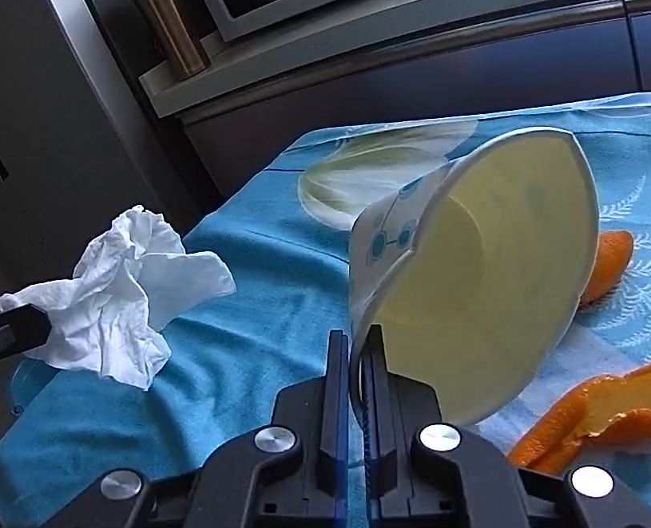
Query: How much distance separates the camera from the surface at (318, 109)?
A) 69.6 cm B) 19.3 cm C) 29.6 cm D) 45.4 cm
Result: A) 69.6 cm
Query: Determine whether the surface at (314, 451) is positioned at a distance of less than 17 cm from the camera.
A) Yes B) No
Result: A) Yes
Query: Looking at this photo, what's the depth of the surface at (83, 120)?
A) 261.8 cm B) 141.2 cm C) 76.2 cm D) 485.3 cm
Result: C) 76.2 cm
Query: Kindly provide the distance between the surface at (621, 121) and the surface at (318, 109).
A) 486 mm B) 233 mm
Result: A) 486 mm
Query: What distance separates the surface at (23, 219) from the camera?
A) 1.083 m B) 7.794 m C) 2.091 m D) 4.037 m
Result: A) 1.083 m
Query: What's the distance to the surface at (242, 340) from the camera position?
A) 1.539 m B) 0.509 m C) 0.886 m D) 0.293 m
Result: D) 0.293 m
